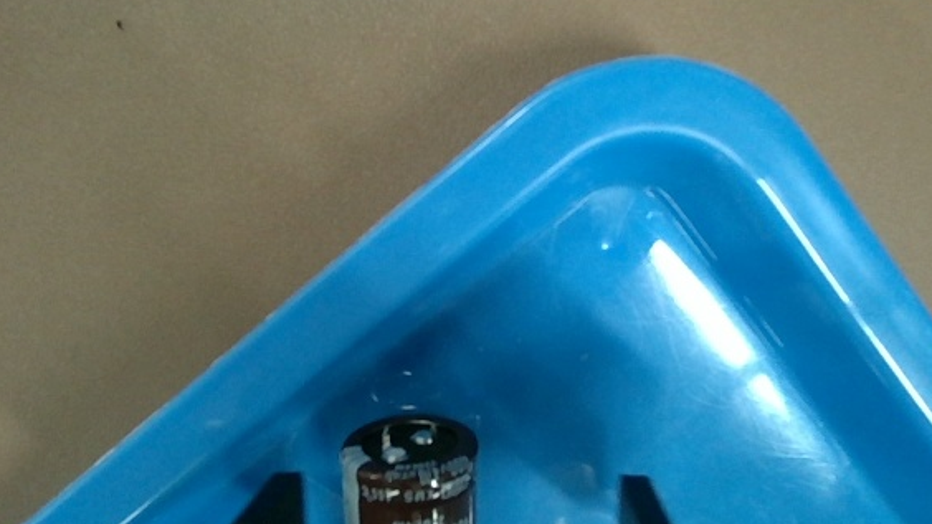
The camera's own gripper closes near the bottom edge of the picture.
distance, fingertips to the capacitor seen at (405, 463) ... 4 centimeters
